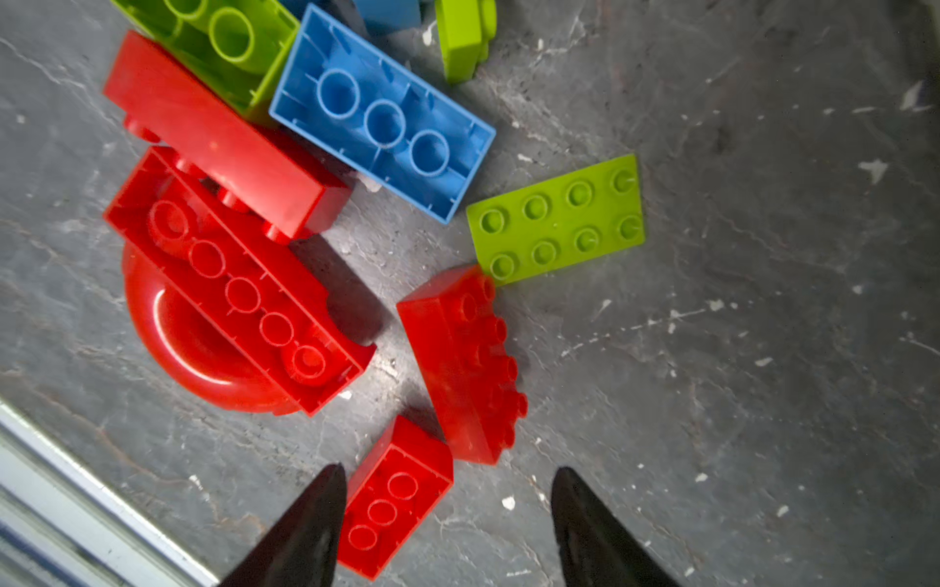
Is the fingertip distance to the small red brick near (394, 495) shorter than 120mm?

yes

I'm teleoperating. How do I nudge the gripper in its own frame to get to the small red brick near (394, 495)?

left by 23mm, then down by 49mm, then forward by 28mm

